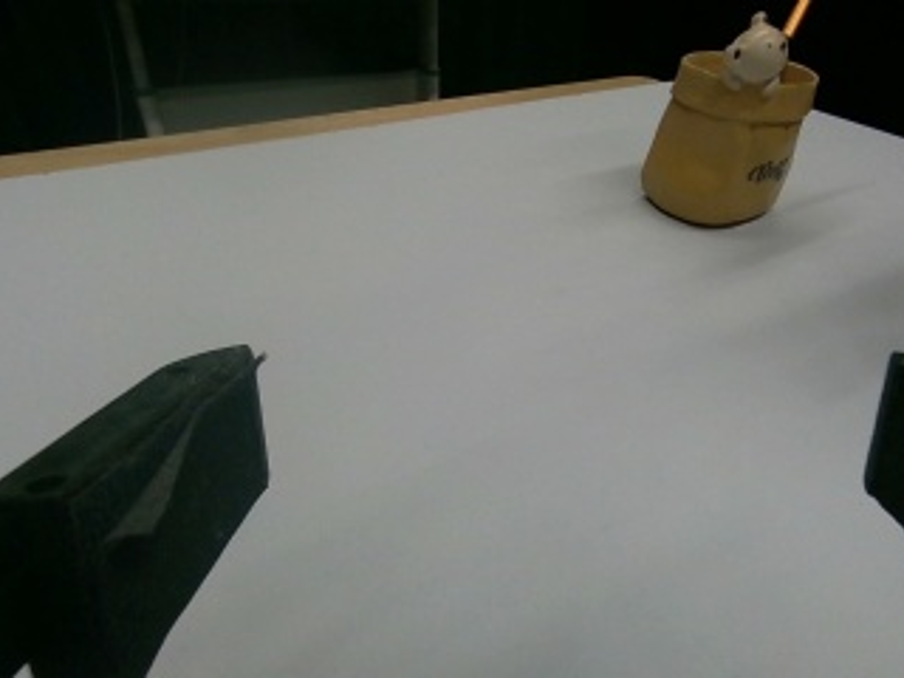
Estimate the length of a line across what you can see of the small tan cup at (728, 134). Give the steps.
Physical size ≈ 7.4 cm
Opposite edges: (696, 224), (746, 86)
Apparent size = sqrt((746 - 696)^2 + (224 - 86)^2) = 147 px
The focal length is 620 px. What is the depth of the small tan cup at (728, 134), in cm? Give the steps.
Depth = focal length * physical size / apparent size = 620 * 7.4 / 147 = 31.2 cm
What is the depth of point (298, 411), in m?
0.209
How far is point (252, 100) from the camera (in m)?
1.606
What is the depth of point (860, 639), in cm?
15.8
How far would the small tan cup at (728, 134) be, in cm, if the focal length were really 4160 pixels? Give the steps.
Depth = focal length * physical size / apparent size = 4160 * 7.4 / 147 = 209.4 cm
